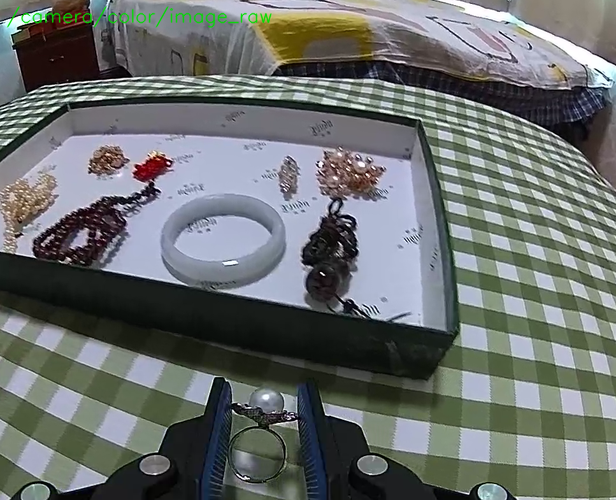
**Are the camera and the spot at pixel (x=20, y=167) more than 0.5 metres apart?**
No

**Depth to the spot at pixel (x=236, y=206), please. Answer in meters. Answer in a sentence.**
The depth is 0.237 metres.

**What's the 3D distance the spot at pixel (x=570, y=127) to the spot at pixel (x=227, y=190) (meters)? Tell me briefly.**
Close to 1.639 metres.

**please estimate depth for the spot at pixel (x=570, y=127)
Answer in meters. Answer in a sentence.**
Its depth is about 1.314 metres.

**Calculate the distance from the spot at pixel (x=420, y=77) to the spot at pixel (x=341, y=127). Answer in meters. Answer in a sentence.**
That's roughly 0.534 metres.

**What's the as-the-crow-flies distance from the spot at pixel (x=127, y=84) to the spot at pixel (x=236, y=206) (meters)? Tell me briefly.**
Somewhere around 0.369 metres.

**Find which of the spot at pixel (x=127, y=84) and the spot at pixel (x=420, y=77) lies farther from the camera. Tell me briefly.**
The spot at pixel (x=420, y=77).

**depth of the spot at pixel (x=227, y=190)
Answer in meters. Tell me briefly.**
Looks like 0.261 metres.

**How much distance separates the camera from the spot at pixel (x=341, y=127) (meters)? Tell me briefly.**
Around 0.308 metres.

